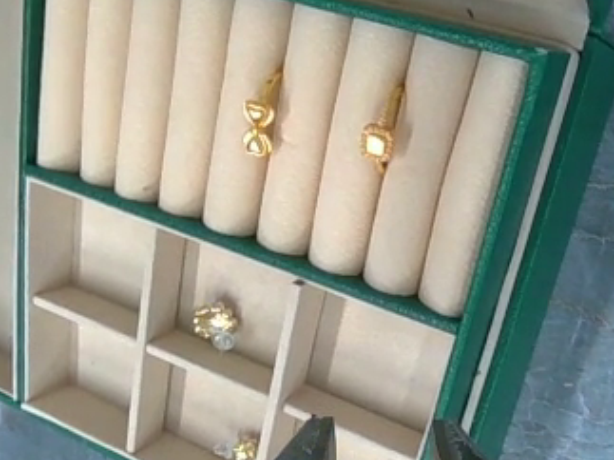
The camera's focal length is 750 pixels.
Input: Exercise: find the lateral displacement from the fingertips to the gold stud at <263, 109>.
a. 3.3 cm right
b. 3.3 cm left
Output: b. 3.3 cm left
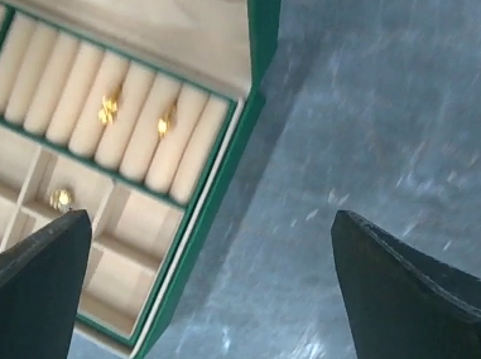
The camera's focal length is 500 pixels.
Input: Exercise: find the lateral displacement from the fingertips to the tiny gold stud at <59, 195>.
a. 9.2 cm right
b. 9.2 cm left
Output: b. 9.2 cm left
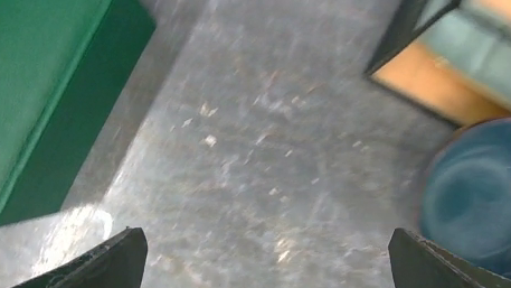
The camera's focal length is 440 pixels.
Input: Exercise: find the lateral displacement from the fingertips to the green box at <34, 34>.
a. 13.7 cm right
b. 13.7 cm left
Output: b. 13.7 cm left
